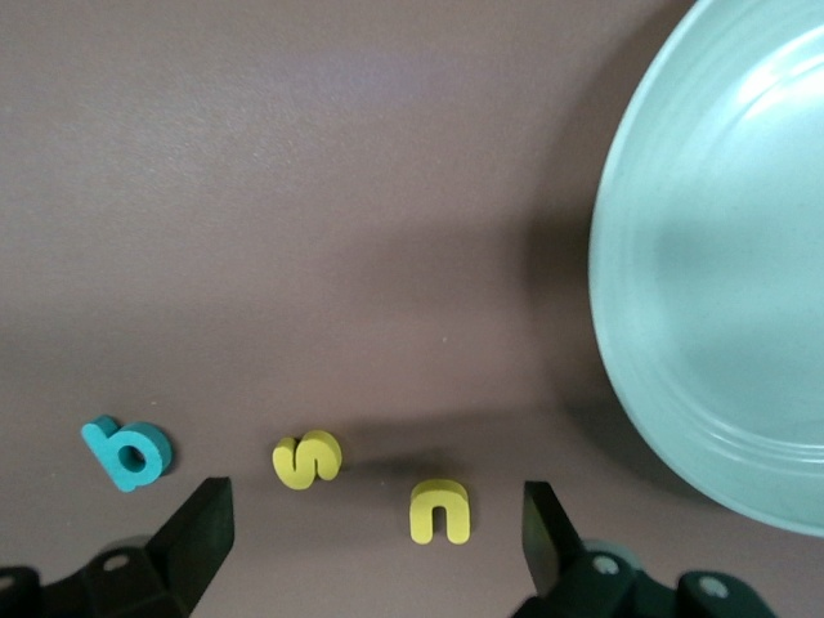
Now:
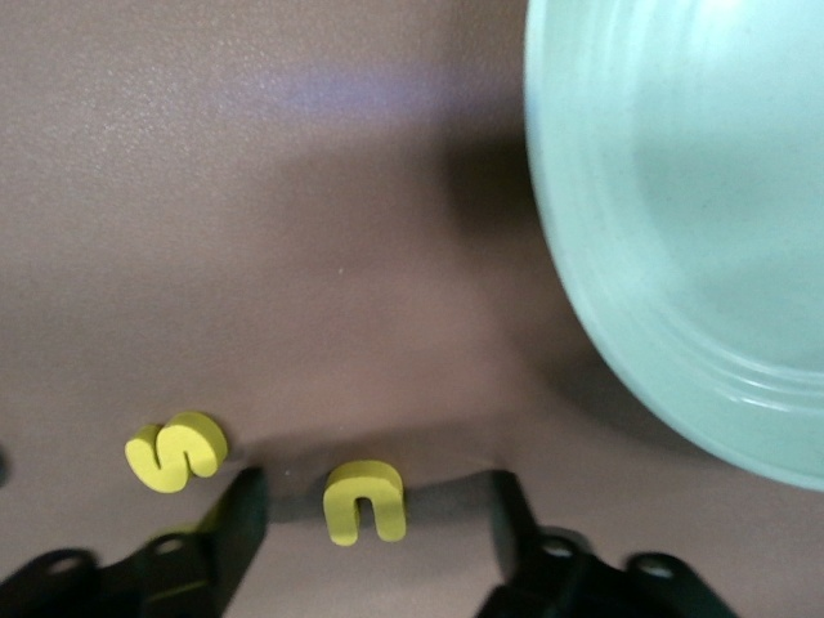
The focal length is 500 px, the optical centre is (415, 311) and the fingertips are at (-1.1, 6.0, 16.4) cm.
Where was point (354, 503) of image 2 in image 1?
[432, 511]
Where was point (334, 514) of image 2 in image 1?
[416, 518]
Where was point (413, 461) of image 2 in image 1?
[479, 482]
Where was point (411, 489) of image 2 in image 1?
[475, 504]
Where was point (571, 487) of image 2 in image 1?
[595, 514]
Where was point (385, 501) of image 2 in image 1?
[456, 511]
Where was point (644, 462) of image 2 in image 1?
[651, 498]
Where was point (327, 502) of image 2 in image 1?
[412, 509]
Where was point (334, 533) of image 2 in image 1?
[414, 534]
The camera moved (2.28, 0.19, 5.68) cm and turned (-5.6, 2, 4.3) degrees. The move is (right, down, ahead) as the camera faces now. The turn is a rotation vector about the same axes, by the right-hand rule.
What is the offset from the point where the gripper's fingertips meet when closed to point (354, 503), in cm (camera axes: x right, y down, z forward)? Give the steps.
Same point in image 1: (432, 511)
Lens distortion: small
Corrected for the turn = (432, 511) rotated by (5.6, -2, -4.3) degrees = (427, 455)
Disparity in x = 427 - 354 = 73 px
Pixels from centre = 427 - 415 = 12 px
Depth = (focal length · move right - pixels from centre · move ahead) / disparity = (500 · 2.28 - 12 · 5.68) / 73 = (1140 - 68.16) / 73 = 1071.84 / 73 = 14.7 cm
Right of the camera = (x - centre x) · depth / focal length = (354 - 415) · 14.7 / 500 = -1.8 cm
Down from the camera = (y - centre y) · depth / focal length = (503 - 311) · 14.7 / 500 = 5.6 cm
Offset = (right, down, depth) - fingertips = (-1.8, 5.6, 14.7) - (-1.1, 6.0, 16.4) = (-0.7, -0.4, -1.7) cm
Between the fingers? yes
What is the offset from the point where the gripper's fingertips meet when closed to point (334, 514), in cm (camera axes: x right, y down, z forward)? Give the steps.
Same point in image 1: (416, 518)
Lens distortion: small
Corrected for the turn = (416, 518) rotated by (5.6, -2, -4.3) degrees = (412, 463)
Disparity in x = 412 - 334 = 78 px
Pixels from centre = 412 - 415 = -3 px
Depth = (focal length · move right - pixels from centre · move ahead) / disparity = (500 · 2.28 - (-3) · 5.68) / 78 = (1140 - (-17.04)) / 78 = 1157.04 / 78 = 14.8 cm
Right of the camera = (x - centre x) · depth / focal length = (334 - 415) · 14.8 / 500 = -2.4 cm
Down from the camera = (y - centre y) · depth / focal length = (514 - 311) · 14.8 / 500 = 6.0 cm
Offset = (right, down, depth) - fingertips = (-2.4, 6.0, 14.8) - (-1.1, 6.0, 16.4) = (-1.3, 0.0, -1.6) cm
Between the fingers? yes
